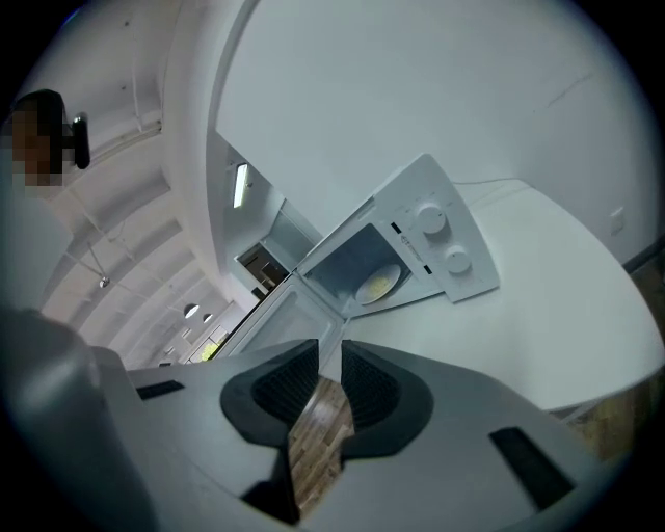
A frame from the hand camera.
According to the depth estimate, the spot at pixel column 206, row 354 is fifteen feet from the camera.
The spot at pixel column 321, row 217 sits three feet from the camera.
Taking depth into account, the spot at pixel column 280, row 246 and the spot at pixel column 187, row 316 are thirteen feet apart.
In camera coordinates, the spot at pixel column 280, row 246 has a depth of seventeen feet.
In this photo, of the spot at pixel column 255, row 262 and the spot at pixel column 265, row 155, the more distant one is the spot at pixel column 255, row 262.
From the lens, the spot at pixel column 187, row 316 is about thirteen feet away.
